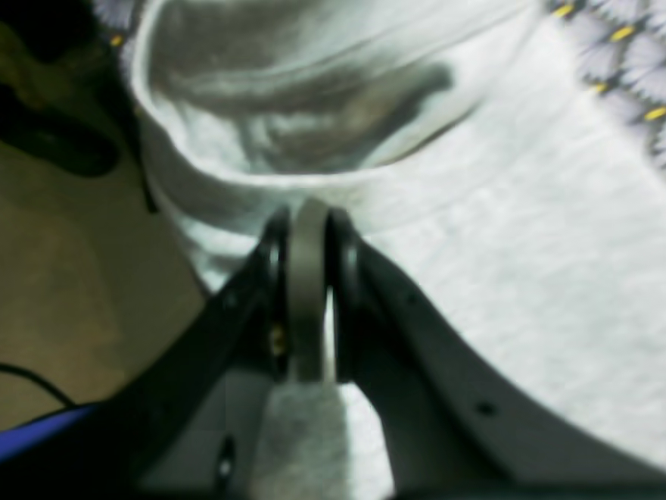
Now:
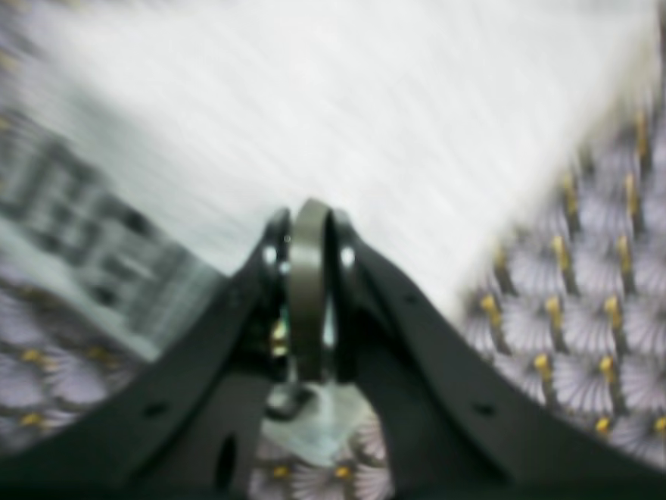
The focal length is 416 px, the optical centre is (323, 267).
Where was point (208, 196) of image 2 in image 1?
[588, 371]
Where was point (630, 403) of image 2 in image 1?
out of view
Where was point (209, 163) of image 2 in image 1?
[602, 340]
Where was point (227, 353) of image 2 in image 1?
on the gripper
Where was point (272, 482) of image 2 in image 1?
out of view
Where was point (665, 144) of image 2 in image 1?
out of view
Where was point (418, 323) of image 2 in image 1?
on the gripper
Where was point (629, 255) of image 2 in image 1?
out of view
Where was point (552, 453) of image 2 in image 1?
on the gripper
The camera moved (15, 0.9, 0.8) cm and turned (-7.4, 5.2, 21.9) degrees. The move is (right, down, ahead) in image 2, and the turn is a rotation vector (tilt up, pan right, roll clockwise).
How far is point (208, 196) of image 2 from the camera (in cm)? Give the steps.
Same point in image 1: (588, 371)
Lens distortion: small
Without the rotation = (588, 371) rotated by (7.4, -5.2, -21.9) degrees = (545, 221)
Shift in x = 545 − 208 = 337 px
Pixels from centre = 545 − 323 = 222 px
Depth = (focal length × move right − pixels from centre × move ahead) ÷ shift = (416 × 15 − 222 × 0.8) ÷ 337 = (6240 − 177.6) ÷ 337 = 6062.4 ÷ 337 = 18.0 cm
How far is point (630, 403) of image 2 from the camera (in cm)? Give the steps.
Same point in image 1: out of view, so can't triangulate
Estimated depth ≈ 18.3 cm
